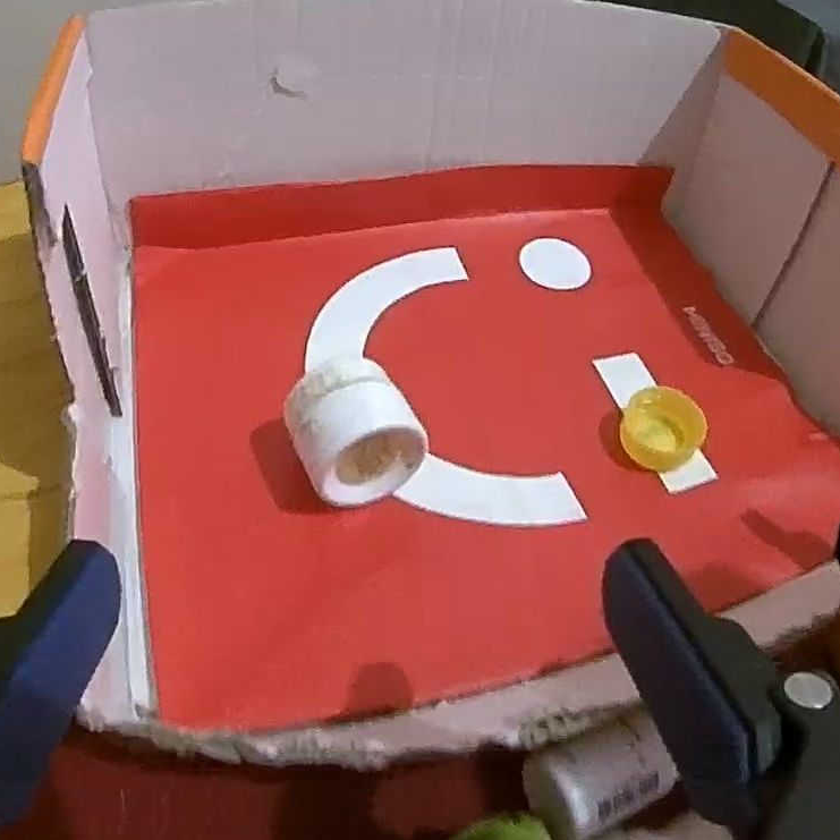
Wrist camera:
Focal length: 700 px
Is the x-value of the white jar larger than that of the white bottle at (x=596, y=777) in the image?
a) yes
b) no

b)

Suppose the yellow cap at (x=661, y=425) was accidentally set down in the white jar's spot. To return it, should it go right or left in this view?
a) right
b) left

a)

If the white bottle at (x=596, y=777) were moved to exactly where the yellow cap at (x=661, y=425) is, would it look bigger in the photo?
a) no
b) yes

a)

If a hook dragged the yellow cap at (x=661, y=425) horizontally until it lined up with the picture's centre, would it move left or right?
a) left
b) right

a)

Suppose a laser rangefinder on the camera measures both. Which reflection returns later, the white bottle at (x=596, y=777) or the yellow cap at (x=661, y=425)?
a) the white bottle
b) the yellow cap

b)

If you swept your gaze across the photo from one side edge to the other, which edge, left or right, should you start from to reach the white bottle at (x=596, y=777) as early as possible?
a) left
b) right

b)

